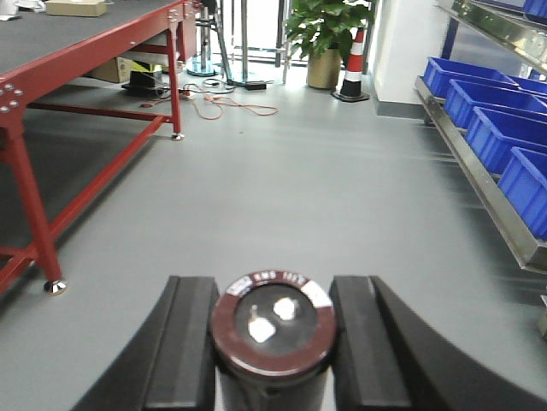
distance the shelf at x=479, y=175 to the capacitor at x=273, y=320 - 1.83m
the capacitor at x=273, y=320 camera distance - 0.10m
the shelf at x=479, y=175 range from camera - 1.72m
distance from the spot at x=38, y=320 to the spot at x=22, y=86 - 0.76m
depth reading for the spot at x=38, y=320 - 1.43m
